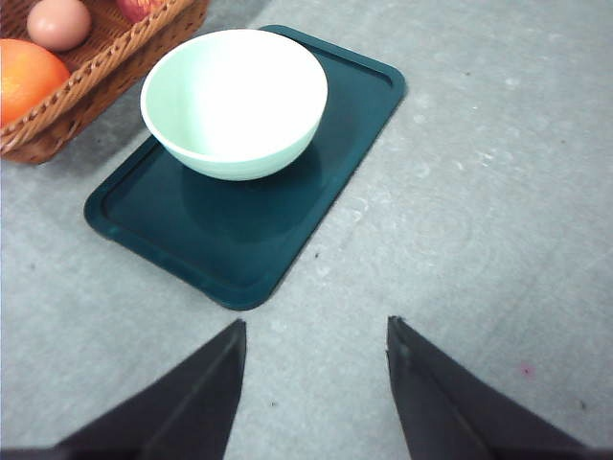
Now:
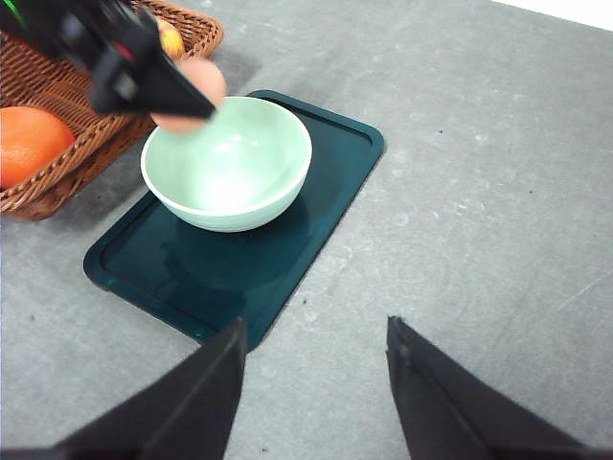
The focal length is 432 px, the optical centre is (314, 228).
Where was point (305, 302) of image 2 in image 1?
[317, 256]
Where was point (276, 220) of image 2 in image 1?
[286, 169]
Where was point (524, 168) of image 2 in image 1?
[557, 115]
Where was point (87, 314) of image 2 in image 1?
[90, 264]
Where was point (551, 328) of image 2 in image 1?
[578, 287]
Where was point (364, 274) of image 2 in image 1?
[380, 228]
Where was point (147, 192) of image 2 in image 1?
[150, 136]
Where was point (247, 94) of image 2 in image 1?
[257, 28]
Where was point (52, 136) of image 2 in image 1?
[44, 73]
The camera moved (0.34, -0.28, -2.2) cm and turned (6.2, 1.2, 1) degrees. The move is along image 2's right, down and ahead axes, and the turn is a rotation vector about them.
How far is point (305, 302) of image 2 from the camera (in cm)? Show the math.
Match in image 1: (317, 256)
Lens distortion: small
With the camera's turn undone = (317, 256) rotated by (-6.2, -1.2, -1) degrees = (309, 303)
Shift in x = 309 − 305 = 4 px, too small to triangulate
Depth ≈ 34.0 cm
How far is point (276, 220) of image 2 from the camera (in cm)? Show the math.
Match in image 1: (286, 169)
Lens distortion: small
With the camera's turn undone = (286, 169) rotated by (-6.2, -1.2, -1) degrees = (277, 217)
Shift in y = 217 − 220 = -3 px, too small to triangulate
Depth ≈ 38.1 cm
